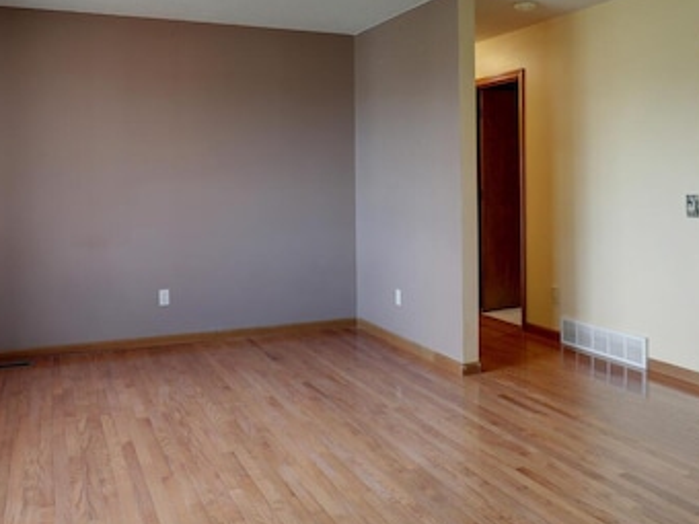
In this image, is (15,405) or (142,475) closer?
(142,475)

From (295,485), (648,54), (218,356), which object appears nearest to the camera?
(295,485)

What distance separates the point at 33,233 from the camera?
5.11 meters

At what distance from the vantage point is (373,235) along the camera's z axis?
5715 mm

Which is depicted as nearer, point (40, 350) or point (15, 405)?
point (15, 405)

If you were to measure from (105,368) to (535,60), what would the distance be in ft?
13.1

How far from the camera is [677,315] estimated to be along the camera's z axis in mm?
4380

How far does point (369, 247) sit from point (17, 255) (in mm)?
2683

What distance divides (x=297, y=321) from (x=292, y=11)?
253 cm

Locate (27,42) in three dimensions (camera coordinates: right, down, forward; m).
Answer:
(-2.37, -1.63, 4.93)

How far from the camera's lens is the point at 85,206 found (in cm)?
521

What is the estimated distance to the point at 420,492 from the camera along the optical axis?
2.92 meters

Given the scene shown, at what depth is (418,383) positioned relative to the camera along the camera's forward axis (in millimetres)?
4417

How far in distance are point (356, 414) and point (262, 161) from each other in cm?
254

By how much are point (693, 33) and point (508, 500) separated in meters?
3.02

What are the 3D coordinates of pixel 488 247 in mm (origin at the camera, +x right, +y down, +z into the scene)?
(1380, -163, 6792)

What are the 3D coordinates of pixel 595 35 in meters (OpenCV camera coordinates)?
(1.79, -1.65, 4.78)

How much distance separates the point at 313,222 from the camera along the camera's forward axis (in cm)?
585

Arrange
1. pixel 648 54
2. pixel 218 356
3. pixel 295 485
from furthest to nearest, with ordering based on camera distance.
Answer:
pixel 218 356
pixel 648 54
pixel 295 485

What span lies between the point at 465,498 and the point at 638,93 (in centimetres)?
301

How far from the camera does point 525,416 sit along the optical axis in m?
3.79

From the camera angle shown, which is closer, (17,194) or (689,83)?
(689,83)

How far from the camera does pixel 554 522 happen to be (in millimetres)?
2647
